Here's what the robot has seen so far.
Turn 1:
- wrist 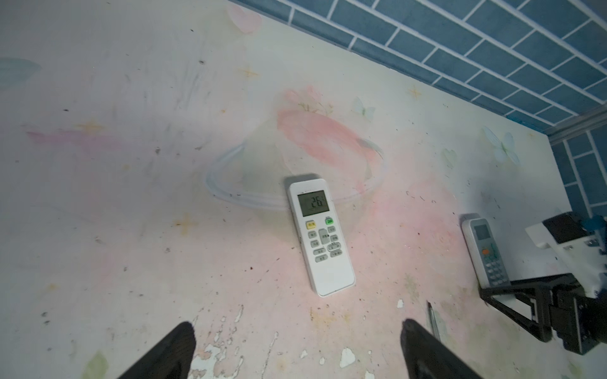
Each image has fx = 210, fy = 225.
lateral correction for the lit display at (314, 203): right
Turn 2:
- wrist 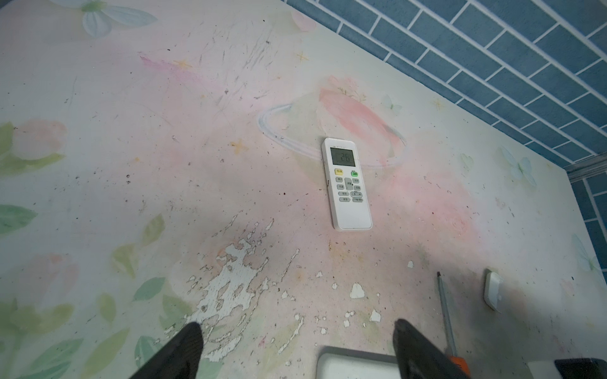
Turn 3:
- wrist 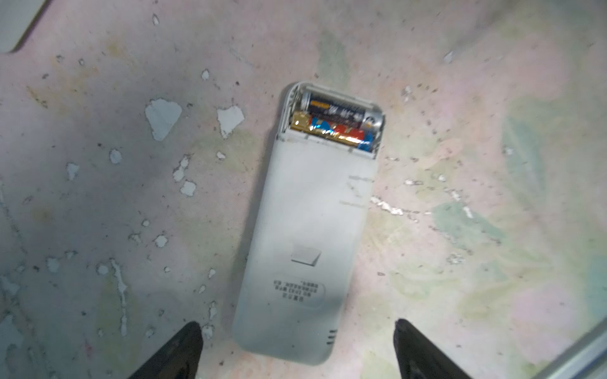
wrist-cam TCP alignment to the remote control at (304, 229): 1cm right, then 3cm up
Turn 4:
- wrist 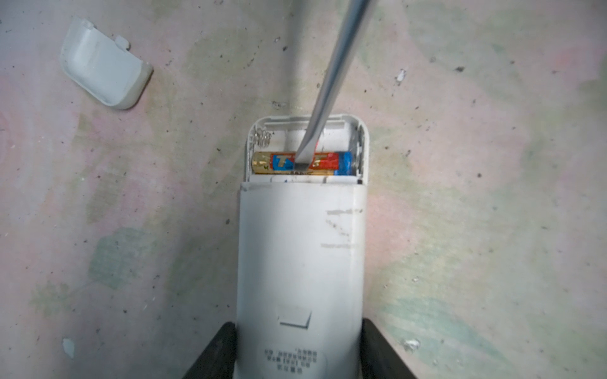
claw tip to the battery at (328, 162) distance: 7cm
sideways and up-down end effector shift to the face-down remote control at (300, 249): 0cm right, then 4cm up
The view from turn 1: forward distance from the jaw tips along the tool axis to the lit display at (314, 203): 18cm
